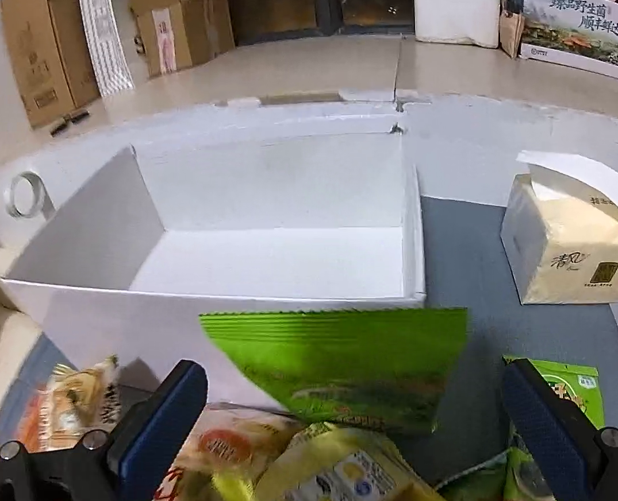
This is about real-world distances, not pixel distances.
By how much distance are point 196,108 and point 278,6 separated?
58.2 cm

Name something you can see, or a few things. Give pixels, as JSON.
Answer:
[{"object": "empty white cardboard box", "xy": [219, 290]}]

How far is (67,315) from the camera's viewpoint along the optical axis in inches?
7.23

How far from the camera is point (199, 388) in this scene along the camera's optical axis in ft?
0.337

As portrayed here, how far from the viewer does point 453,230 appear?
32.9 cm

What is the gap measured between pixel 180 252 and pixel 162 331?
216mm

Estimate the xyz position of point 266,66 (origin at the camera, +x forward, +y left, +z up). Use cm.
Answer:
(48.7, 7.1, 28.0)

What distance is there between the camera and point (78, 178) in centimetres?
48.5

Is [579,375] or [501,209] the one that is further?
[501,209]

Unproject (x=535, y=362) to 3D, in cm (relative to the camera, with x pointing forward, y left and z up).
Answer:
(20.0, -15.6, -7.9)

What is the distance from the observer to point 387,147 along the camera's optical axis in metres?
0.289

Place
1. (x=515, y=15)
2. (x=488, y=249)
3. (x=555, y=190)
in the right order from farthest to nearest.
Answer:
(x=515, y=15) > (x=488, y=249) > (x=555, y=190)

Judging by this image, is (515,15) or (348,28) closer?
(515,15)

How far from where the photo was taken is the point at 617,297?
21.5cm

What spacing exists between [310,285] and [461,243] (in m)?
0.148

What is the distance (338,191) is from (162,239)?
21.7 cm

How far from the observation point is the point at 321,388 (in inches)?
4.68

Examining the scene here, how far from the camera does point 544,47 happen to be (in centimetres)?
43.2
